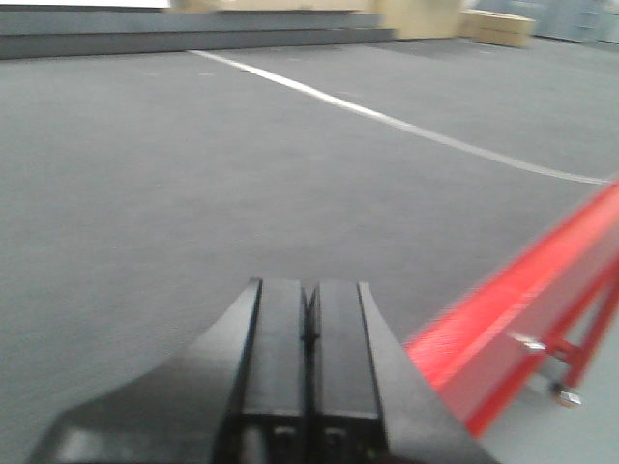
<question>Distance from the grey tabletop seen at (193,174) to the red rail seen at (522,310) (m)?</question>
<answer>approximately 0.315 meters</answer>
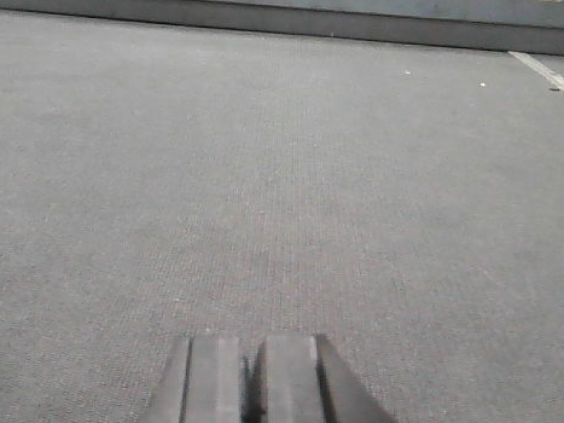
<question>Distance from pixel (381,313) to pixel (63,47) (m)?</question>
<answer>approximately 0.624 meters</answer>
